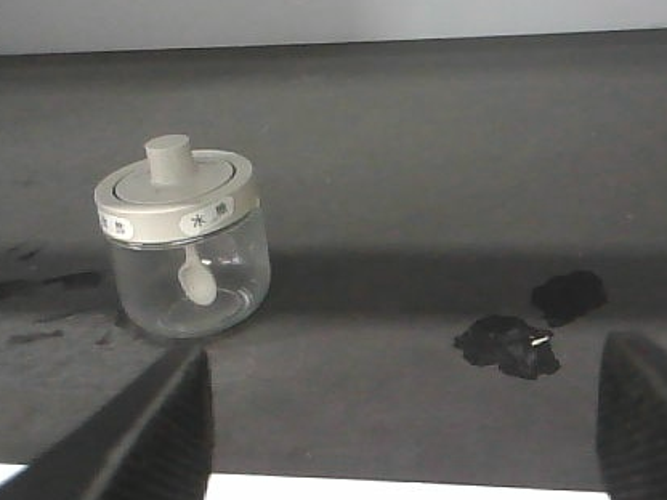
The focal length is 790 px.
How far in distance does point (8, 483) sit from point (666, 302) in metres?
0.391

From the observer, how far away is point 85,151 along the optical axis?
720 millimetres

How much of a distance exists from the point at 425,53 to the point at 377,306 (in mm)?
518

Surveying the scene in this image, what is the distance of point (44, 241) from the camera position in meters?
0.567

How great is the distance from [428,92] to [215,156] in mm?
382

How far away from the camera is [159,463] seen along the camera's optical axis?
96mm

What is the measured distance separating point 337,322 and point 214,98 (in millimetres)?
448

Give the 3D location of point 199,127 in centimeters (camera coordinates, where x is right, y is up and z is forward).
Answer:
(-12.4, 11.5, 74.4)

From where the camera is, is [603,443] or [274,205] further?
[274,205]

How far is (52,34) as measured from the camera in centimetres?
106.0

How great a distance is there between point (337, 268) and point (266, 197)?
12.4 centimetres

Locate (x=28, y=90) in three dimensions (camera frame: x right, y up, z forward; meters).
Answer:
(-0.341, 0.181, 0.917)

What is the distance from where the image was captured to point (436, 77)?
805 millimetres

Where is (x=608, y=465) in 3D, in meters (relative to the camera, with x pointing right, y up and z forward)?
(0.039, -0.031, 0.113)

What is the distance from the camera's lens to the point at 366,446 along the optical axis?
0.351m

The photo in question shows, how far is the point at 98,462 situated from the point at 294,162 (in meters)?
0.564

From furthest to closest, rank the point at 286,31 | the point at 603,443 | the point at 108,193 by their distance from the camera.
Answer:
the point at 286,31
the point at 108,193
the point at 603,443

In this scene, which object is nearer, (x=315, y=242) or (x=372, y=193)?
(x=315, y=242)

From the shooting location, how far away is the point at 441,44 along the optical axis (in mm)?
917

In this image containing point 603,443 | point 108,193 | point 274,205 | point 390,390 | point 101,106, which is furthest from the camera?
point 101,106

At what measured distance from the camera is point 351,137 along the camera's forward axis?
0.680 metres

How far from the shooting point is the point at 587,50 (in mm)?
838

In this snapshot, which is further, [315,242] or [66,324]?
[315,242]
